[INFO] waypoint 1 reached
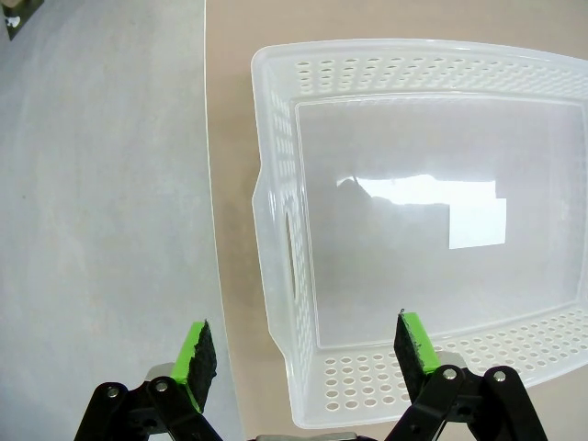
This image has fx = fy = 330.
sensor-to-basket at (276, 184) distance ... 15.7 centimeters.
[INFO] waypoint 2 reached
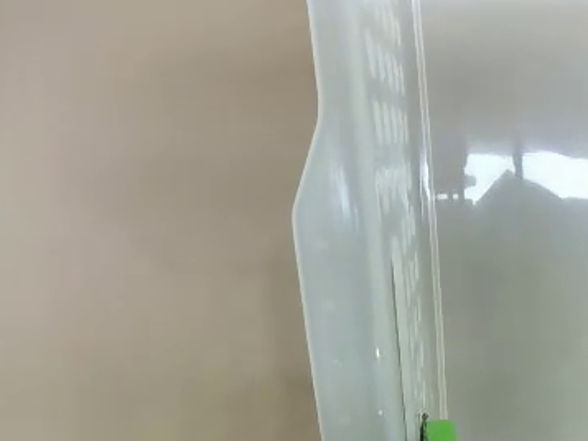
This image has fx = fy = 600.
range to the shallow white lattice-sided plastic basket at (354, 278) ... 8.8 centimeters.
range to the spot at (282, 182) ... 18.1 centimeters.
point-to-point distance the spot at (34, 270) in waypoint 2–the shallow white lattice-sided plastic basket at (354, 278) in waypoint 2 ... 16.5 centimeters.
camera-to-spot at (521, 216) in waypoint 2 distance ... 15.5 centimeters.
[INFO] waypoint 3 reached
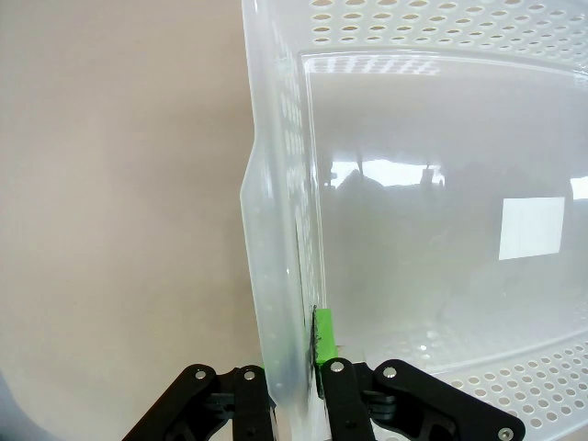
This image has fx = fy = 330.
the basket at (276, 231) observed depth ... 9.0 centimeters.
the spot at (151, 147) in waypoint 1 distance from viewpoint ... 107.4 centimeters.
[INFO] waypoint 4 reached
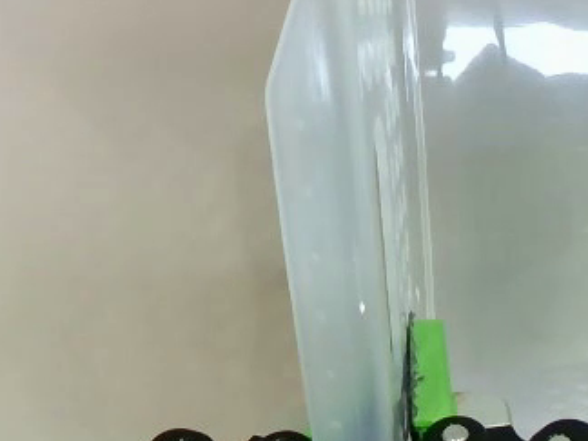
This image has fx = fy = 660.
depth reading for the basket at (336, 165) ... 8.8 centimeters.
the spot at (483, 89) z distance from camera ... 16.2 centimeters.
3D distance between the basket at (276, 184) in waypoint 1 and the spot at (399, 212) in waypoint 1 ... 10.4 centimeters.
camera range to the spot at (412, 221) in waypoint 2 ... 14.7 centimeters.
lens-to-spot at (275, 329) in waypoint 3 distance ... 9.4 centimeters.
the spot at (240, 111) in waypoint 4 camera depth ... 18.2 centimeters.
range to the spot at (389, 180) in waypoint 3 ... 16.0 centimeters.
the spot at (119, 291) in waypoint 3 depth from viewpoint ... 20.6 centimeters.
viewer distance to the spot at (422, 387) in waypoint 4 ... 11.8 centimeters.
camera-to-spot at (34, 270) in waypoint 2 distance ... 21.3 centimeters.
